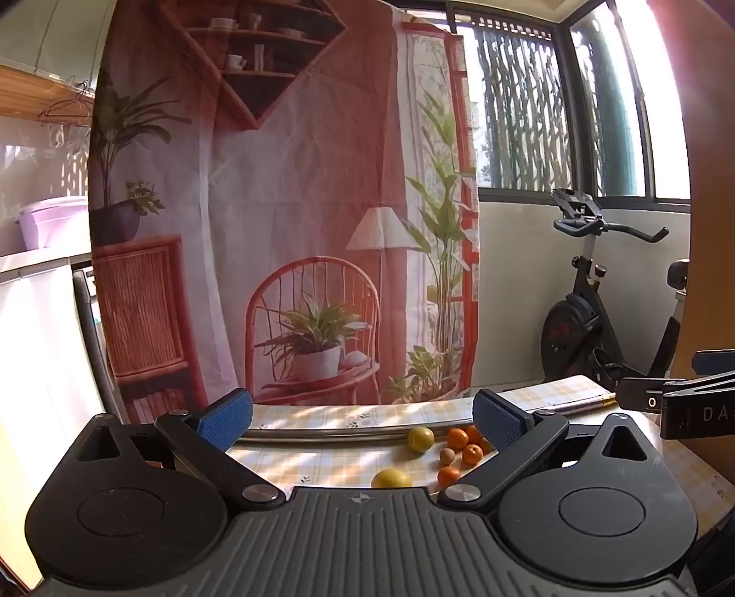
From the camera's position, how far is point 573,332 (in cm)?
132.2

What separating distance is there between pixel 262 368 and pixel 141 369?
0.314 meters

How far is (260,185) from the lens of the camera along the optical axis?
0.754 metres

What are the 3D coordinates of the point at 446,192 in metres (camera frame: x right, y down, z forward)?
(0.294, -0.410, 1.114)

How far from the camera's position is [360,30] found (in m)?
0.791

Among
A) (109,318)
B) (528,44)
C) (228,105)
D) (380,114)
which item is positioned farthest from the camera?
(528,44)

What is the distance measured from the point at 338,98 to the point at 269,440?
0.863 m

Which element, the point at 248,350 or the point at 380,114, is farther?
the point at 380,114

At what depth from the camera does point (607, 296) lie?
1.331 m

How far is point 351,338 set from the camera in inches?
39.00

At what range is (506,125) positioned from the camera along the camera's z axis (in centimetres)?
158.2

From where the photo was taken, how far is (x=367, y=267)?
975 mm

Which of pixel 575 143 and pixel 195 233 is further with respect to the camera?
pixel 575 143

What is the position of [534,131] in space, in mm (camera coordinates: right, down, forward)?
(987, -1020, 1574)

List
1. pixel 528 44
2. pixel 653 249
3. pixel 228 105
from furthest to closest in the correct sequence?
pixel 528 44 > pixel 653 249 > pixel 228 105

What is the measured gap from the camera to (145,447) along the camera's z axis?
7.9 cm

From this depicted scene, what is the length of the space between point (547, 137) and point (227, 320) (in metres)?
1.898

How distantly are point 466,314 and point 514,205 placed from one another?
736mm

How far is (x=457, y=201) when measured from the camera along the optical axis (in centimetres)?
115.3

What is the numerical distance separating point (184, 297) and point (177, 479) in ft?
2.408

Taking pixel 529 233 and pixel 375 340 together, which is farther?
pixel 529 233

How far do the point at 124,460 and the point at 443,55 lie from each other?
143.1 cm

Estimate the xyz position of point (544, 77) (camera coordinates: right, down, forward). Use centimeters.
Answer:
(108.8, -138.6, 147.1)
